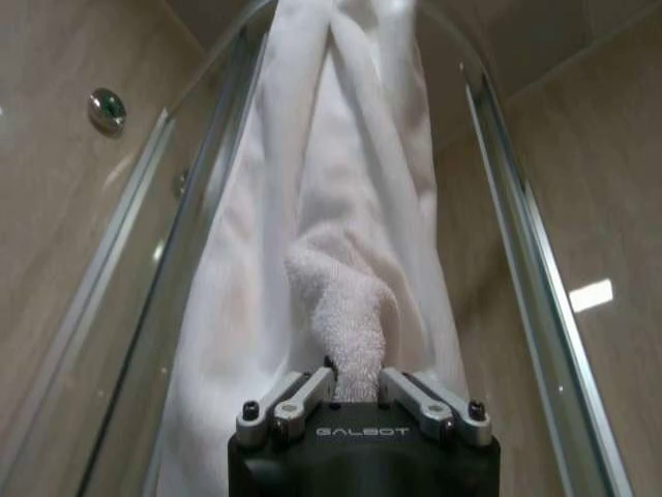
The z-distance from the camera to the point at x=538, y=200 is 41.7 inches.
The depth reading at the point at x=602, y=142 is 40.3 inches.
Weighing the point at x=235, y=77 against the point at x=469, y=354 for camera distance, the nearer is the point at x=235, y=77.
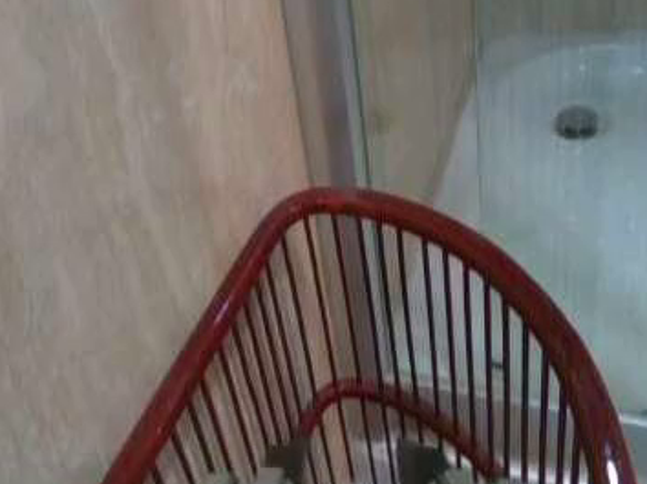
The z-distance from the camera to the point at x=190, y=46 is 13.9 inches.
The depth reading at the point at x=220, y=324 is 14.7 inches.
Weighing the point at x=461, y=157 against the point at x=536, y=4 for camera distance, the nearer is the point at x=536, y=4.
